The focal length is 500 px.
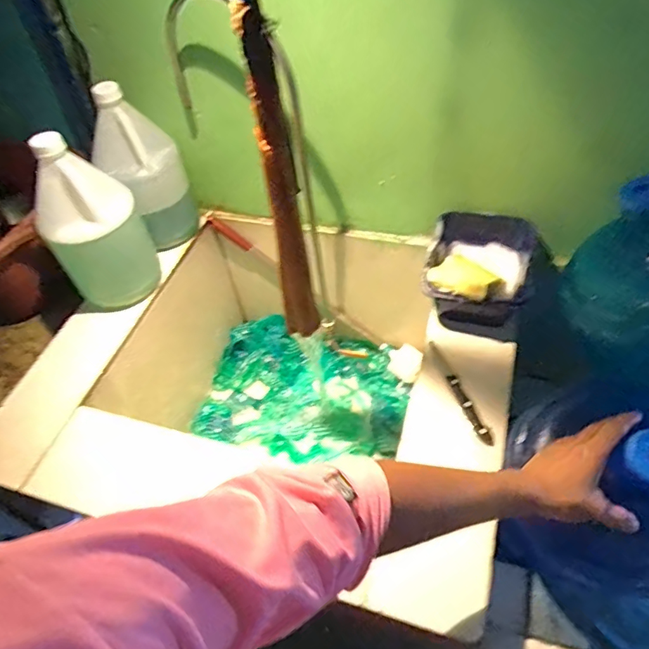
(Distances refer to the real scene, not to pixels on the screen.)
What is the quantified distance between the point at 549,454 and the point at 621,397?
0.647ft

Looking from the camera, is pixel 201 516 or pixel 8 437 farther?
pixel 8 437

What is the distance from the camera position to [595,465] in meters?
0.50

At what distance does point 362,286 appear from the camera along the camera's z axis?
43.13 inches

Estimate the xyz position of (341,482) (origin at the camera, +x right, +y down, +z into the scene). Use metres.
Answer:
(0.012, 0.115, 0.359)

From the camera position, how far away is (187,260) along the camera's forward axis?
1.02 meters

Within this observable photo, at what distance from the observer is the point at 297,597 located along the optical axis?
0.28 metres

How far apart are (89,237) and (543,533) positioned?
2.714ft

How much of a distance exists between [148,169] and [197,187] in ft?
0.50

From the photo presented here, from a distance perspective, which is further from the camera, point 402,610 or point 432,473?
point 402,610

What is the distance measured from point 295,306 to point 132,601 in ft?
2.11

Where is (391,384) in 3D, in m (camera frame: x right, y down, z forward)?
(0.155, 0.139, 1.151)

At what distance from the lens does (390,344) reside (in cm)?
119.5

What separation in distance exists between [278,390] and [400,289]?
37.5 cm

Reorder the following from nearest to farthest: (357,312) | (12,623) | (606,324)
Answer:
1. (12,623)
2. (606,324)
3. (357,312)

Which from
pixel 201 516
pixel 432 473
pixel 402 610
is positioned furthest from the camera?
pixel 402 610

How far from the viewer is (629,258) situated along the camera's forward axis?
0.67m

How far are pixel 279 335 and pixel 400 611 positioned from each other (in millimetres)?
761

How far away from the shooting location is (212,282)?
44.05 inches

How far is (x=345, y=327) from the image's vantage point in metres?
1.17

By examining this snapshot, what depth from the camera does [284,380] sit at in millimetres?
1183

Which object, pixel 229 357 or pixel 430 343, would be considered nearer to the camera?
pixel 430 343

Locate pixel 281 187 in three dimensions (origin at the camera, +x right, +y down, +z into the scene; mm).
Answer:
(-55, -176, 634)
